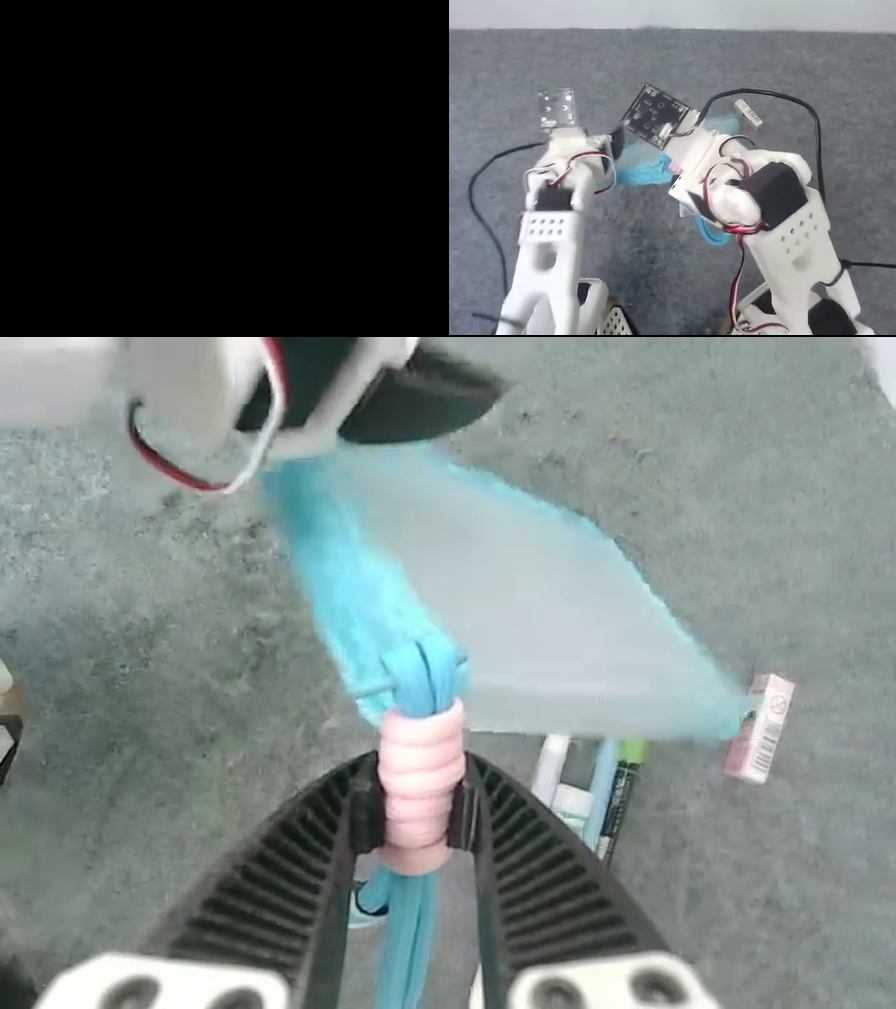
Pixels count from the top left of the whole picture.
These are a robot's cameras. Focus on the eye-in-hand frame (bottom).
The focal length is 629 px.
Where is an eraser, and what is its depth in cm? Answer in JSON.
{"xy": [757, 728], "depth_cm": 35.8}
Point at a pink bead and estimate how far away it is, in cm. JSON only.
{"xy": [417, 775], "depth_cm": 11.8}
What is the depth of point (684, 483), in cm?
39.2
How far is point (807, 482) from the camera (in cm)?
41.7
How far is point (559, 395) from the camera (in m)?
0.377
